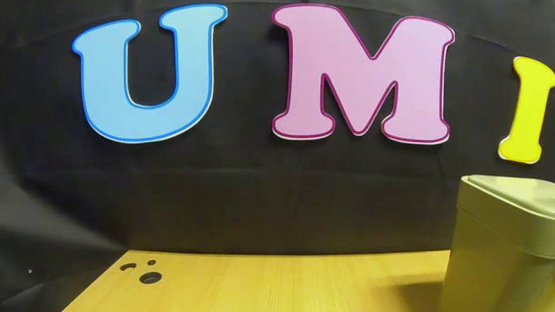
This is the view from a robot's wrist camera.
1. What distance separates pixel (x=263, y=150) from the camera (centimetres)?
57.1 cm
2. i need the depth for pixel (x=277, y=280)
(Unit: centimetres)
55.1 cm
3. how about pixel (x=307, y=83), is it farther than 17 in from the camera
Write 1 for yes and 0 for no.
1
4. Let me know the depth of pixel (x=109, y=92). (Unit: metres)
0.525 m
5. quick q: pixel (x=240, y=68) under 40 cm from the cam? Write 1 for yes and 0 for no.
0
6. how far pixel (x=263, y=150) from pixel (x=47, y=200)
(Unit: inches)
22.6 in
